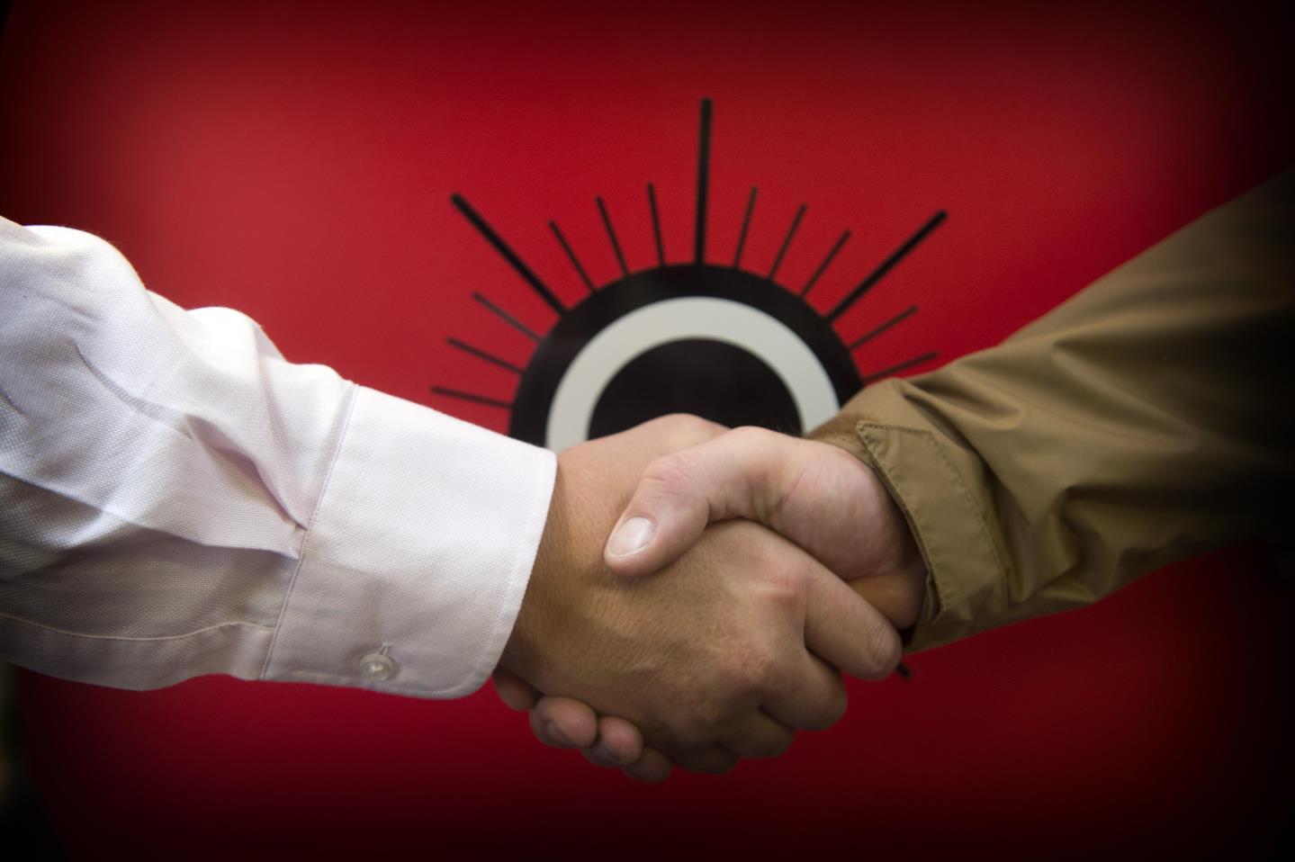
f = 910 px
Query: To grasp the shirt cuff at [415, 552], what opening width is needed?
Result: roughly 0.106 meters
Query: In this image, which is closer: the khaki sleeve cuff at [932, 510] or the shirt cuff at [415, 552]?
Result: the shirt cuff
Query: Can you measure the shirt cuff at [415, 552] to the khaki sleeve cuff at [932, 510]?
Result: roughly 0.207 meters
